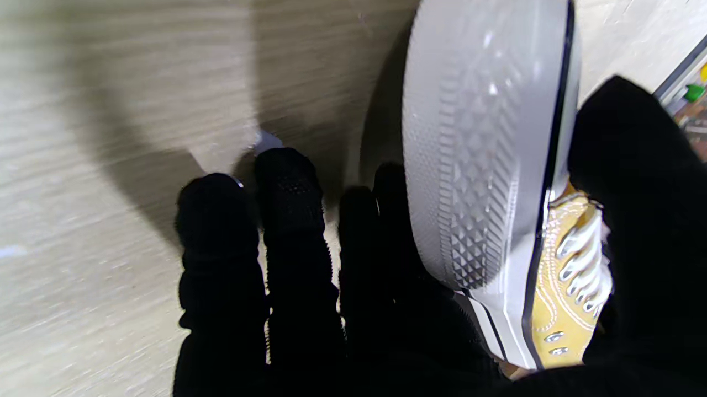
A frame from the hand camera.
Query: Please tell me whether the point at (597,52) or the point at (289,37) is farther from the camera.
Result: The point at (597,52)
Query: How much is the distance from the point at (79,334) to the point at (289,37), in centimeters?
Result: 11.7 centimeters
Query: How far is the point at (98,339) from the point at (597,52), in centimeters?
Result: 34.7 centimeters
